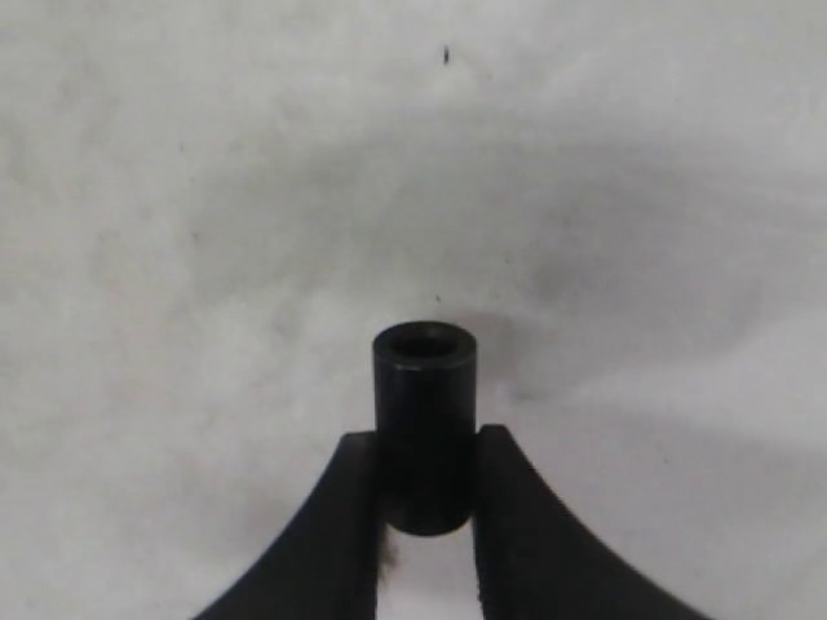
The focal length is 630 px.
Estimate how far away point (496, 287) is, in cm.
13.4
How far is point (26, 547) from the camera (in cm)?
15.2
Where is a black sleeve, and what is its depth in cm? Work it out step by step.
Pixel: (424, 420)
Edge pixels: (424, 322), (424, 535)
Span in pixels = 535 − 322 = 213 px
Real span ≈ 3.7 cm
Depth = focal length × real span ÷ span in pixels = 630 × 3.7 ÷ 213 = 10.9 cm
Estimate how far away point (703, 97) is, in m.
0.12
